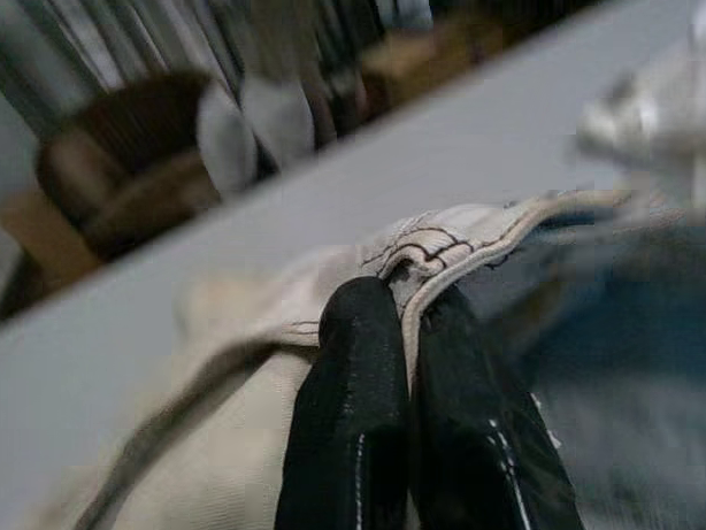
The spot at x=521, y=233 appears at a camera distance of 0.087 m.
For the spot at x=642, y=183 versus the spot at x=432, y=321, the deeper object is the spot at x=642, y=183.
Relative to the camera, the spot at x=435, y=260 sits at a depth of 0.083 m.
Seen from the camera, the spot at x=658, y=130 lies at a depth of 0.363 m.
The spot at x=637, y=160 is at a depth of 0.387 m.
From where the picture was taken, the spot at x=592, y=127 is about 0.420 m away.
